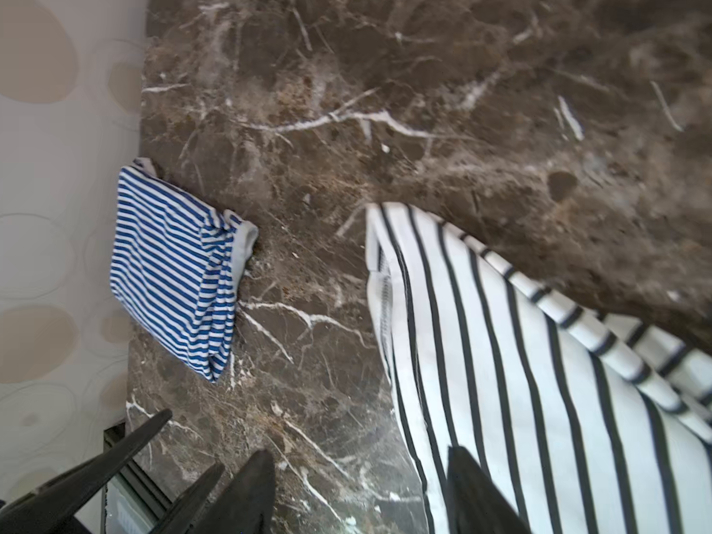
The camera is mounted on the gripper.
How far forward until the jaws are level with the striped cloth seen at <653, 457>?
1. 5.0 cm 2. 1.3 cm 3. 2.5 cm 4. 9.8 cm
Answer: 1.
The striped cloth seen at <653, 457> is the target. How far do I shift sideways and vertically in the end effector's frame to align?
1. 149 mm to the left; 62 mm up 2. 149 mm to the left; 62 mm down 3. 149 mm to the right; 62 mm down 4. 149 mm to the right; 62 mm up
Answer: 3.
